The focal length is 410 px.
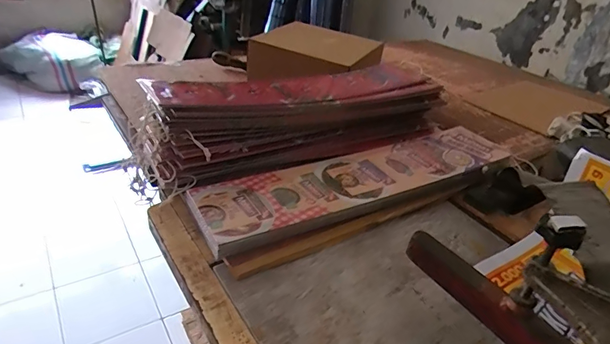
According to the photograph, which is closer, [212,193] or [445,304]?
[445,304]

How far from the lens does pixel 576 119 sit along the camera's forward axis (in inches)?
35.55

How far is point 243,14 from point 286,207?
7.227ft

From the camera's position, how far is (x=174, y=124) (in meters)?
0.588

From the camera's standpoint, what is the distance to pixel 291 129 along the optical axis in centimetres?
69.9

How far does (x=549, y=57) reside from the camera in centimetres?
171.0

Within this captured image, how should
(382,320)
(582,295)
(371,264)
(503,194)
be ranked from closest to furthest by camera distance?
1. (582,295)
2. (382,320)
3. (371,264)
4. (503,194)

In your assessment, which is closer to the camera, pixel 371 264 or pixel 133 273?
pixel 371 264

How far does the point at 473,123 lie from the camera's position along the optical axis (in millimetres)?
948

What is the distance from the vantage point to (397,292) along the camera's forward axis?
0.514 m

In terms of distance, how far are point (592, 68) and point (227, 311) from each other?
1.727m

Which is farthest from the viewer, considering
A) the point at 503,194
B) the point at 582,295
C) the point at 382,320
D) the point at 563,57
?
the point at 563,57

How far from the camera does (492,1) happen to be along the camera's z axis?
1.880 meters

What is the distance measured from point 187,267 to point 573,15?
70.11 inches

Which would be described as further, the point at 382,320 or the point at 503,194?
the point at 503,194

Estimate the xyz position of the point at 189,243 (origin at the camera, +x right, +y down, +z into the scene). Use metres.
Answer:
(-0.154, 0.095, 0.549)

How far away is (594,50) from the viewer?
1.558 metres

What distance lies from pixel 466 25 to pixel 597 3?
1.958ft

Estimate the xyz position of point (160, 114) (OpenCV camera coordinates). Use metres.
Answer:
(-0.207, -0.082, 0.592)

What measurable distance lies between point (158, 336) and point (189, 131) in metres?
1.120

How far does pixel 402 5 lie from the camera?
7.419ft

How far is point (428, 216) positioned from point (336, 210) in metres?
0.166

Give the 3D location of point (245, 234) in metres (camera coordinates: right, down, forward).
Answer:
(-0.075, 0.079, 0.520)
